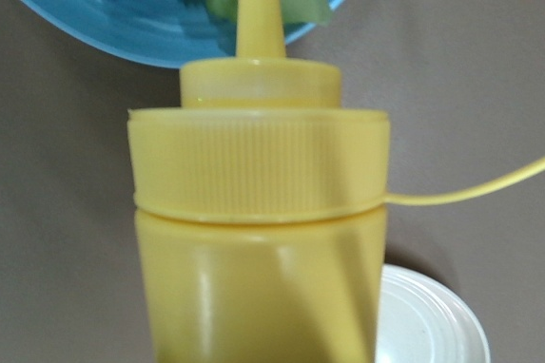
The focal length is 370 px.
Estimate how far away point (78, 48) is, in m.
0.184
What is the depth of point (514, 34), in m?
0.196
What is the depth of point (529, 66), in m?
0.203
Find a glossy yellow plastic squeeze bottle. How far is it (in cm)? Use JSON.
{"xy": [260, 178], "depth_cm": 6.4}
